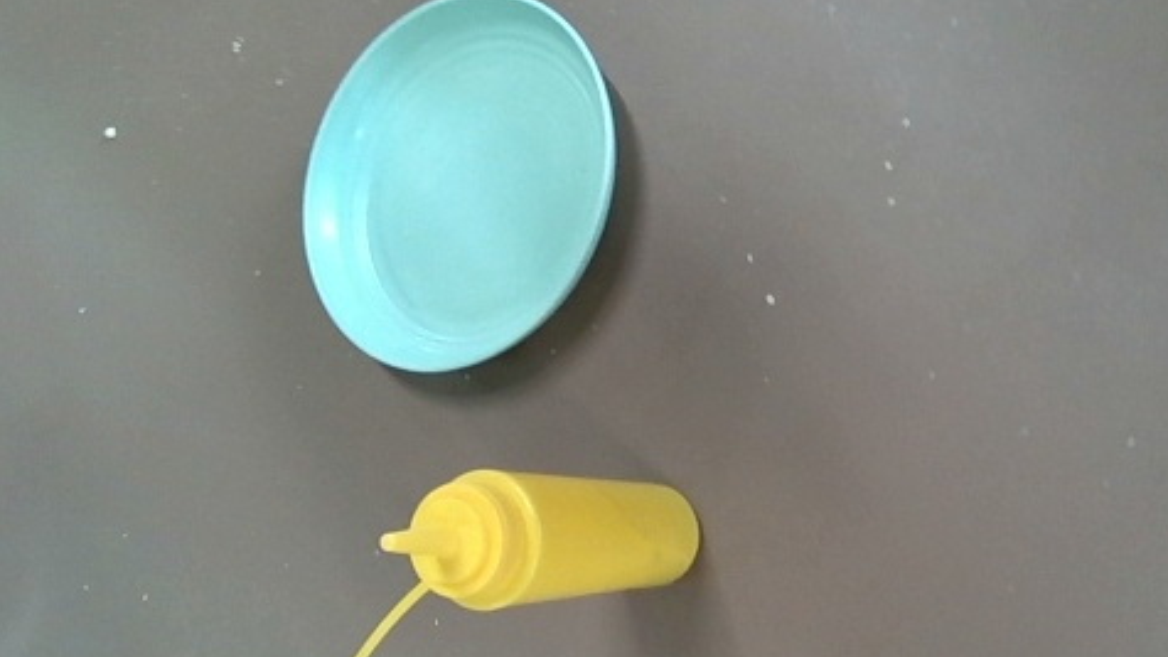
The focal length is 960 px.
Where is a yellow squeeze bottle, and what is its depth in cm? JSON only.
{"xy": [493, 542], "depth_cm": 30.5}
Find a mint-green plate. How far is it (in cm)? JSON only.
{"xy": [461, 180], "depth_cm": 50.8}
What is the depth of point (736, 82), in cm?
44.7
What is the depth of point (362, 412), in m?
0.531
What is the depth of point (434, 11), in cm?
49.7
